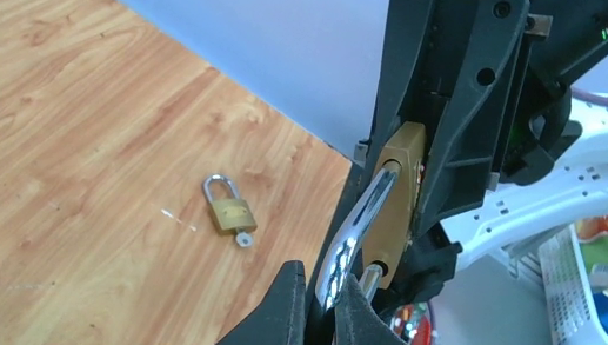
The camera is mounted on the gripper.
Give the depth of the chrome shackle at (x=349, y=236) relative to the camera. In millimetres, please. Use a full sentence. The chrome shackle at (x=349, y=236) sits 148 mm from the camera.
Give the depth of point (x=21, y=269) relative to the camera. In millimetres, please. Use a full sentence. Point (x=21, y=269) sits 435 mm from the camera.
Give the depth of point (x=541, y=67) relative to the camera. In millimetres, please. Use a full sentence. Point (x=541, y=67) sits 312 mm from the camera.
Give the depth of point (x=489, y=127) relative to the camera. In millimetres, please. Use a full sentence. Point (x=489, y=127) sits 241 mm from the camera.
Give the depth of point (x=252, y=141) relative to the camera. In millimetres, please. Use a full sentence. Point (x=252, y=141) sits 712 mm from the camera.
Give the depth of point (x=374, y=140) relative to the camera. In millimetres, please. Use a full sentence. Point (x=374, y=140) sits 221 mm from the camera.
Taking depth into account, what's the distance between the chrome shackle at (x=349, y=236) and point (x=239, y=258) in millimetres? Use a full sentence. The distance from the chrome shackle at (x=349, y=236) to point (x=239, y=258) is 432 mm.
